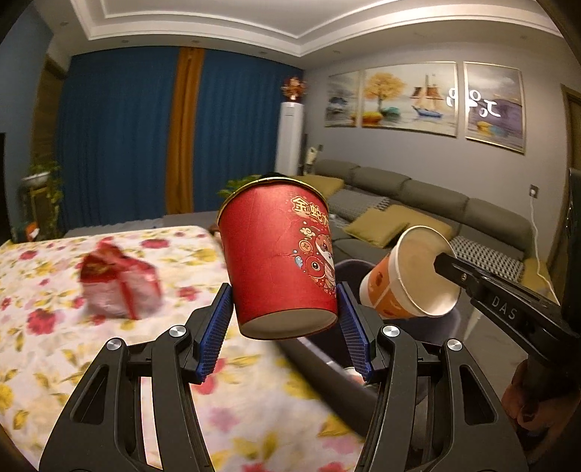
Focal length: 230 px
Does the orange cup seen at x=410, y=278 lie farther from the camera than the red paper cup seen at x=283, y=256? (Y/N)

Y

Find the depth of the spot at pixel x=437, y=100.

Approximately 1.55 metres

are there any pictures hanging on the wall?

yes, there are

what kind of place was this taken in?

it's a living room with a table covered in a floral cloth.

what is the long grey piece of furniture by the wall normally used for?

sitting or lounging on

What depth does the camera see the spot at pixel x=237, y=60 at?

Approximately 2.48 metres

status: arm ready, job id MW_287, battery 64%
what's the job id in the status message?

MW_287

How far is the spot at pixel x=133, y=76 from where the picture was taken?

Approximately 1.83 metres

